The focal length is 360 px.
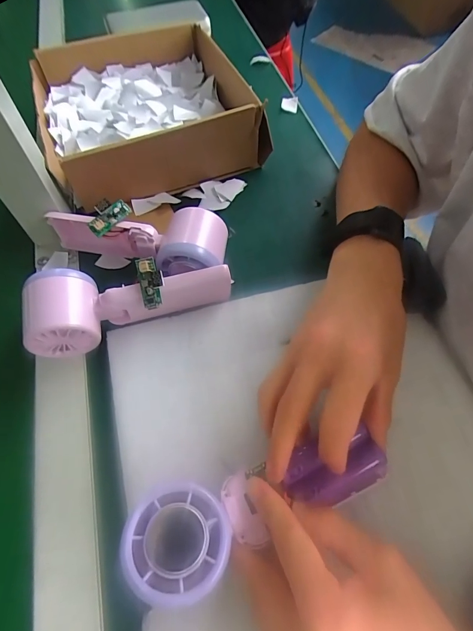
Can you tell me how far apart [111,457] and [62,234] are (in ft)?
0.69

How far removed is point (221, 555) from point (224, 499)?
0.04m

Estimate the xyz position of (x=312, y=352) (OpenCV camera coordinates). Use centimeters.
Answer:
(4.4, 2.1, 20.8)

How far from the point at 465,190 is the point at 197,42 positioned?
13.78 inches

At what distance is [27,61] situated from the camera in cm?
41.2

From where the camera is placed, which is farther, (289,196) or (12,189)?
(289,196)

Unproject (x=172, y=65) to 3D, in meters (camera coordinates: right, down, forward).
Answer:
(-0.081, -0.317, 0.453)

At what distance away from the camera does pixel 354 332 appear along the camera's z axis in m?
0.20

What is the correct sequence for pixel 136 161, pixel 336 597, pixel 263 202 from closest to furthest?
pixel 336 597 < pixel 136 161 < pixel 263 202

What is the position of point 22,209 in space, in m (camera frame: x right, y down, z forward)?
(-0.193, -0.095, 0.323)

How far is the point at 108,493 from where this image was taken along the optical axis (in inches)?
9.91

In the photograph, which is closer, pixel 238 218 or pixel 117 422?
pixel 117 422

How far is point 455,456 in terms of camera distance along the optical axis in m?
0.24

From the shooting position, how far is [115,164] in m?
0.34

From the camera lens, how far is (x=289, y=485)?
0.22 metres

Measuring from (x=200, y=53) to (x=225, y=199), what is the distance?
0.675ft

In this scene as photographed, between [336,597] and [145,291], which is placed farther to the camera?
[145,291]

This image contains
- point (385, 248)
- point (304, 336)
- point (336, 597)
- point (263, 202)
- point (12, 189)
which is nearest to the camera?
point (336, 597)

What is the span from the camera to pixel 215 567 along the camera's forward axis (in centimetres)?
17.9

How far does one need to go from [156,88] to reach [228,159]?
0.14 metres

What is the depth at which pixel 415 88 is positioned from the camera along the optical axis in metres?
0.30

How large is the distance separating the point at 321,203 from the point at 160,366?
243 millimetres

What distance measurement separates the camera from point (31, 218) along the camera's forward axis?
332 millimetres
